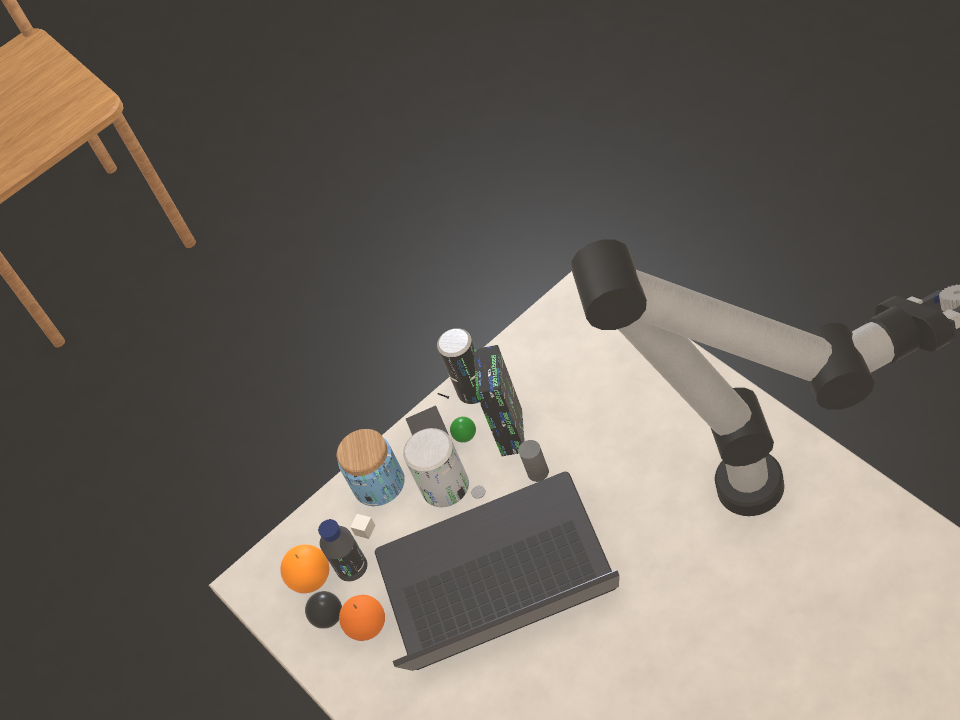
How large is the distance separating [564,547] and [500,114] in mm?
1719

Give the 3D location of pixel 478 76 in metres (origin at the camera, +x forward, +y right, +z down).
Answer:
(3.859, -0.004, -0.687)

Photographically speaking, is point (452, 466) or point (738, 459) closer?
point (738, 459)

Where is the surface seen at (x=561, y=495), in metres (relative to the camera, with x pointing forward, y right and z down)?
(2.323, 0.119, 0.198)

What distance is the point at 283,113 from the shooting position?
394.5 centimetres

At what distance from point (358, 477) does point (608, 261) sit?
0.659 metres

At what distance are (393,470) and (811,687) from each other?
0.683 meters

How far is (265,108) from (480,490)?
73.85 inches

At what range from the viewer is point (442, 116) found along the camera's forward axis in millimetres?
3806

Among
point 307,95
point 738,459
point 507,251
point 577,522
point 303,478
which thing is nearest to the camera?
point 738,459

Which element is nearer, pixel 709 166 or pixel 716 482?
pixel 716 482

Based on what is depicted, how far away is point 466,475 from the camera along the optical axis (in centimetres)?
237.3

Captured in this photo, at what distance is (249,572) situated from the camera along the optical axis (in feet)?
7.826

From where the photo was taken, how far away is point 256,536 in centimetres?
321.1

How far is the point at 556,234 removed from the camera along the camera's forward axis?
11.486 ft

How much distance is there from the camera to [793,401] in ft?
10.181

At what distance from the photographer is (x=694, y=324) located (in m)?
1.873
